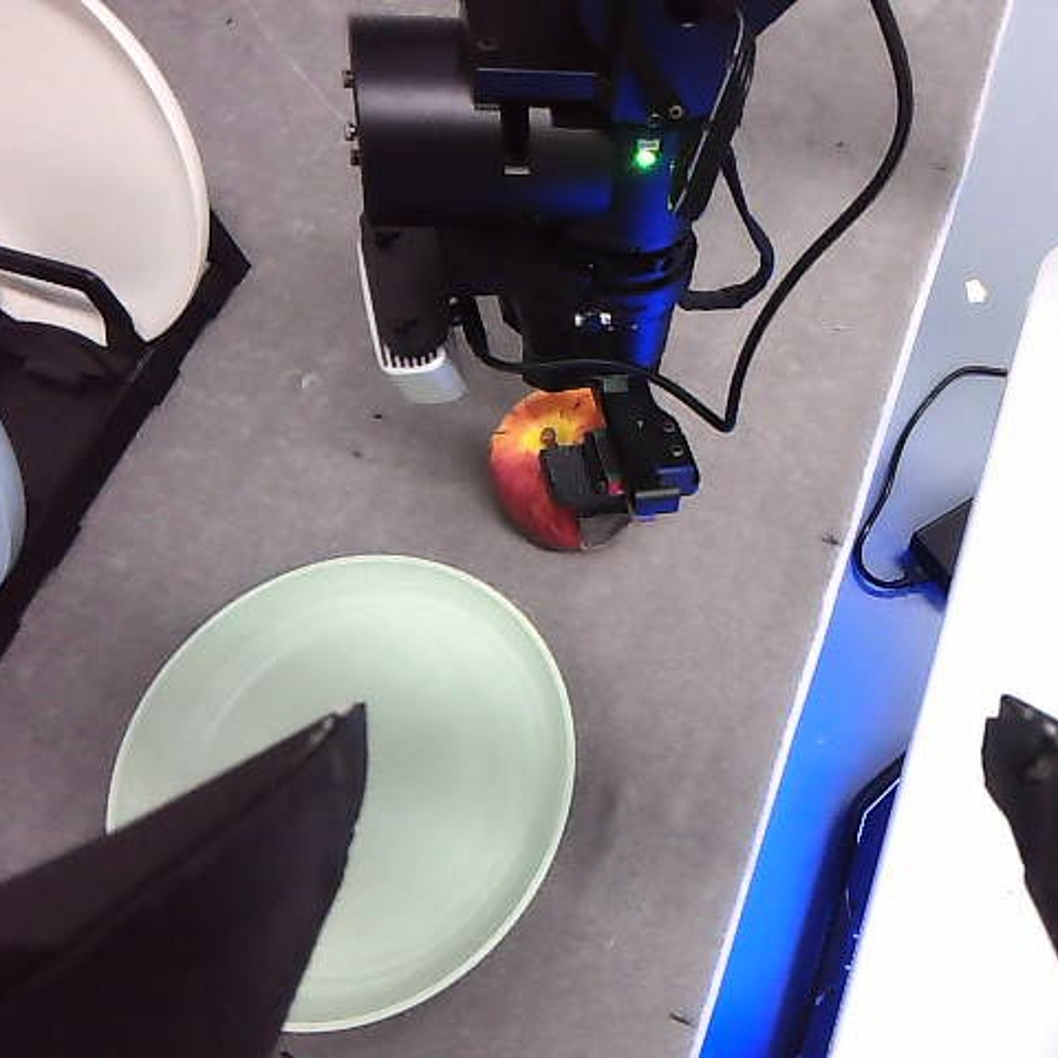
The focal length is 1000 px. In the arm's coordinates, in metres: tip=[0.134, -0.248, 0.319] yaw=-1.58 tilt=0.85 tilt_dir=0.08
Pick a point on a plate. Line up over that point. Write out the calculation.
Plate: pixel (406, 638)
Where the gripper would land: (757, 959)
Gap right in the picture ≈ -0.159 m
Gap up in the picture ≈ 0.141 m
Picture right, in the arm's axes = (cos(yaw), sin(yaw)) = (cos(-1.58), sin(-1.58)) = (-0.009, -1.000)
Picture up, in the arm's axes = (-sin(yaw), cos(yaw)) = (1.000, -0.009)
Move = gap right × picture right + gap up × picture up = -0.159 × (-0.009, -1.000) + 0.141 × (1.000, -0.009) = (0.142, 0.158) m
Target = tip + move = (0.134, -0.248) + (0.142, 0.158) = (0.276, -0.090) m
Length of the move = √(0.142² + 0.158²) = 0.212 m
Lined up before moving (within 0.02 m)? 0.212 ≥ 0.02, so no
